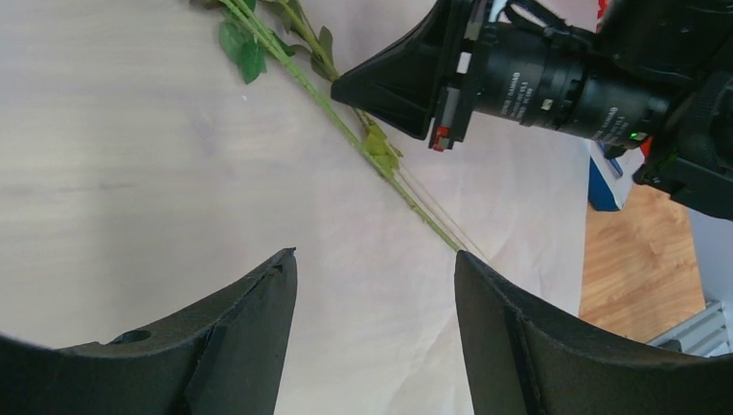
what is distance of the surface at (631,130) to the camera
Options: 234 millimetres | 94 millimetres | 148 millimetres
234 millimetres
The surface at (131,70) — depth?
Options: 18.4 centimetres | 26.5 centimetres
26.5 centimetres
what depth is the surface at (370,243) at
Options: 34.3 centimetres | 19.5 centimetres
34.3 centimetres
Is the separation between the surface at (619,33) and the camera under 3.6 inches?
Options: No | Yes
No
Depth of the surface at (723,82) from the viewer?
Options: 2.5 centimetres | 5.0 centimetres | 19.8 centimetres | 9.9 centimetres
19.8 centimetres
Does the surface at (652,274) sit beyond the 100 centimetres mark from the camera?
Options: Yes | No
No
